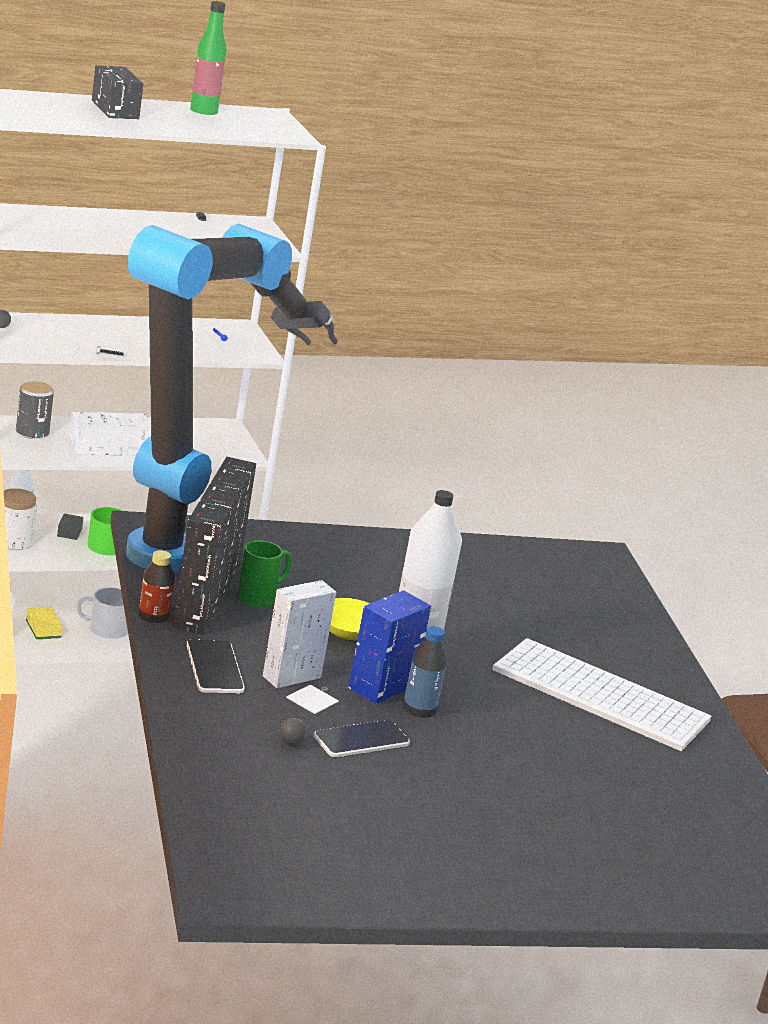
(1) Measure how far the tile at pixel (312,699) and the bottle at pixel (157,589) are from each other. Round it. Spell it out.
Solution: Thirty-four centimetres.
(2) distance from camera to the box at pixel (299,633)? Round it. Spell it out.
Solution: Three hundred thirty-eight centimetres.
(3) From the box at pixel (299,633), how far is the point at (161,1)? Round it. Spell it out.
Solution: Three hundred twelve centimetres.
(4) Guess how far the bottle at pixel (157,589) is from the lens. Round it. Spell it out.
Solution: Three hundred fifty centimetres.
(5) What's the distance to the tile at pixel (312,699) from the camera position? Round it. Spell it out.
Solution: Three hundred thirty-nine centimetres.
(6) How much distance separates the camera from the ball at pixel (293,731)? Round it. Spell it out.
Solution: Three hundred twenty-four centimetres.
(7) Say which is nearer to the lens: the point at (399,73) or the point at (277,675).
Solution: The point at (277,675).
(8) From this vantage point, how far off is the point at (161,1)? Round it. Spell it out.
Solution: Five hundred ninety-seven centimetres.
